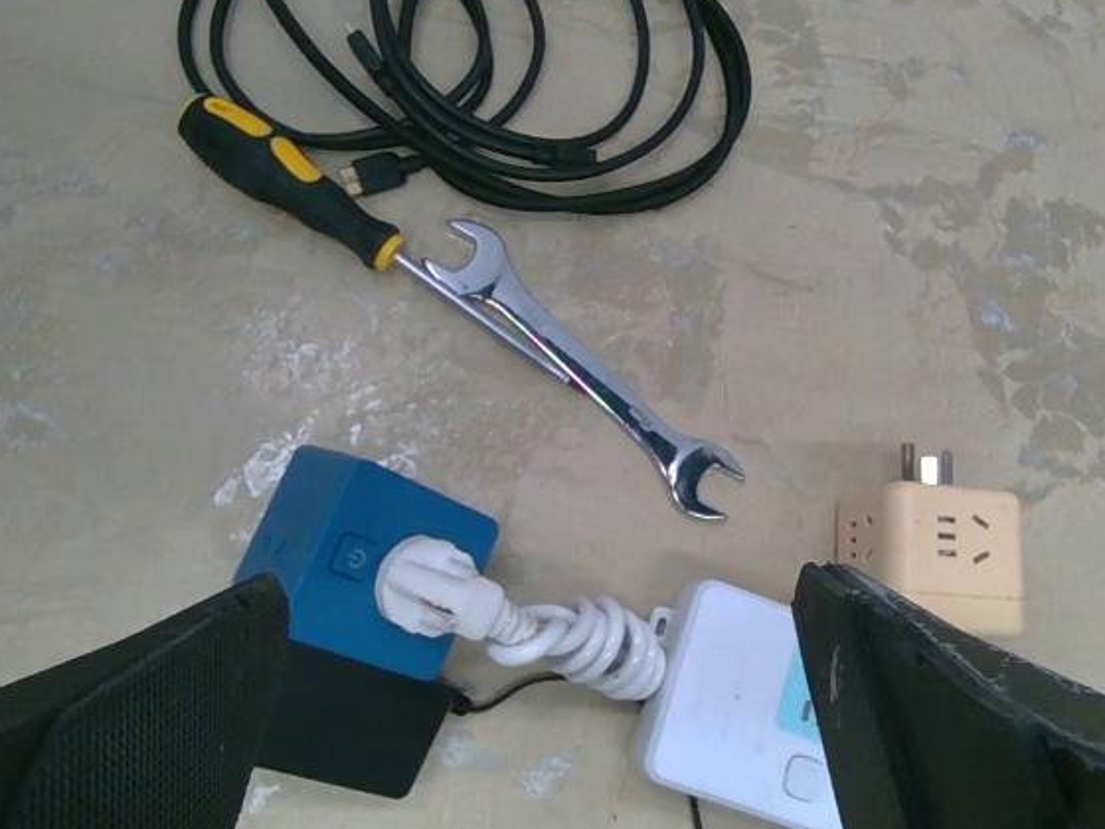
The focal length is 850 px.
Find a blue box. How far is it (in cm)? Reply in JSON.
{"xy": [344, 509], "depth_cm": 26.1}
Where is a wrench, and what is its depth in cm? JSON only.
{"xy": [485, 283], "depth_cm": 36.5}
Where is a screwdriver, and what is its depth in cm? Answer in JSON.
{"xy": [228, 135], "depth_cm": 33.7}
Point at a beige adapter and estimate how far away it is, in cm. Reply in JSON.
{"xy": [934, 535], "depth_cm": 32.0}
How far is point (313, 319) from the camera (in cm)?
35.5
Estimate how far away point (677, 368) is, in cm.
37.8
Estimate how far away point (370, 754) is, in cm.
28.9
